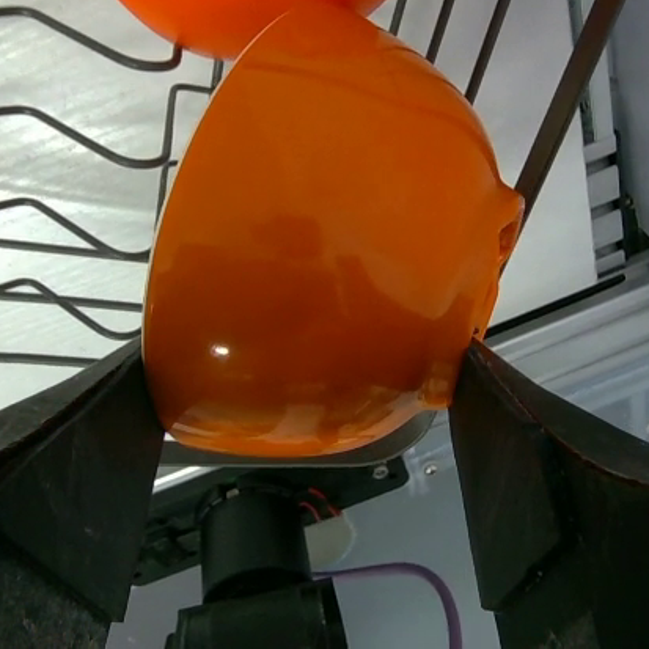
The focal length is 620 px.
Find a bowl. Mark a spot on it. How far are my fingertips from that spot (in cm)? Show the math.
Where the fingertips would meet: at (307, 345), depth: about 14.9 cm
Bowl: at (340, 223), depth: about 11.0 cm
Forward = object depth - fingertip depth = 11.0 - 14.9 = -3.9 cm
Right of the fingertips: about 0.7 cm
Down from the fingertips: about -2.7 cm
Total distance = sqrt(forward^2 + right^2 + down^2) = sqrt((-3.9)^2 + 0.7^2 + (-2.7)^2) = 4.8 cm
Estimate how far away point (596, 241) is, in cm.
35.3
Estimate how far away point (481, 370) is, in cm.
11.6
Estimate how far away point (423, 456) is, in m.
0.40
